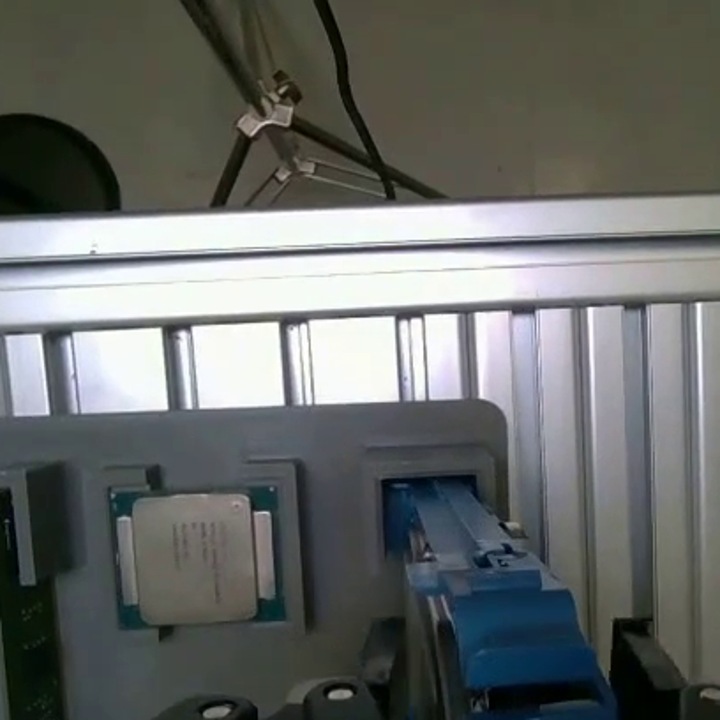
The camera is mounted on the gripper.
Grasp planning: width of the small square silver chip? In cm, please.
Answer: 4.0cm.
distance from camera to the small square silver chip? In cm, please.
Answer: 22.8cm.
